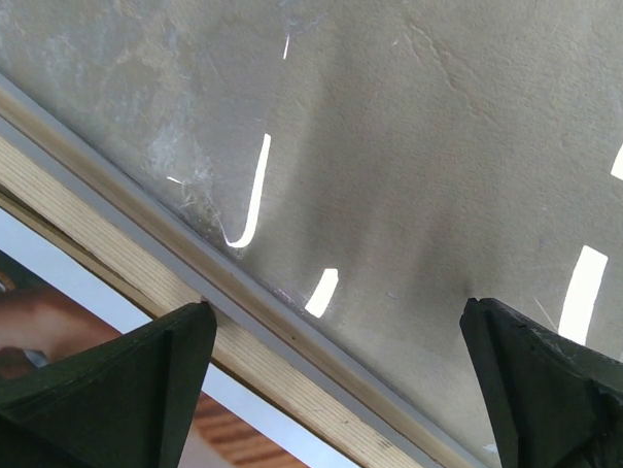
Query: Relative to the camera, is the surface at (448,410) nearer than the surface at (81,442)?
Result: no
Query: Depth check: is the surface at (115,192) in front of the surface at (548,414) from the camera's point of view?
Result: no
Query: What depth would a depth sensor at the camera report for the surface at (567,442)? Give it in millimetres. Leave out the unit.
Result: 79
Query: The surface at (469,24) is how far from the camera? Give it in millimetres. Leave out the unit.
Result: 127
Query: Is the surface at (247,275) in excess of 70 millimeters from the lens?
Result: yes
